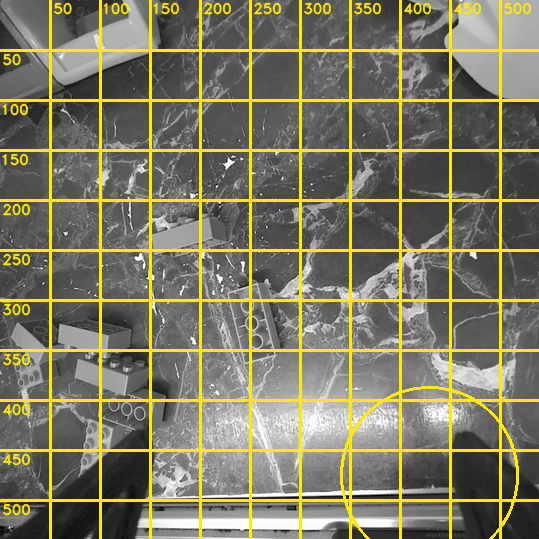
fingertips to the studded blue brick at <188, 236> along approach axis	209 mm
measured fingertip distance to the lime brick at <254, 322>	196 mm
